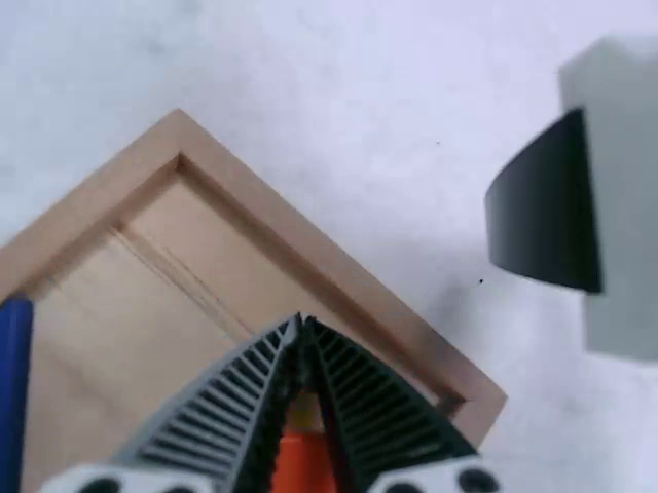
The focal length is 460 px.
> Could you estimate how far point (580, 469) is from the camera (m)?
0.130 meters.
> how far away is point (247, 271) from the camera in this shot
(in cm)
Maybe 13.0 centimeters.
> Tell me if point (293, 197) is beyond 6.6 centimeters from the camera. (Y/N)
Y.
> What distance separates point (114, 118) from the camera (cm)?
Its depth is about 13.3 centimeters.
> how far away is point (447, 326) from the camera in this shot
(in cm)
Somewhere near 13.3 centimeters.
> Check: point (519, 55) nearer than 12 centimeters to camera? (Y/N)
N.
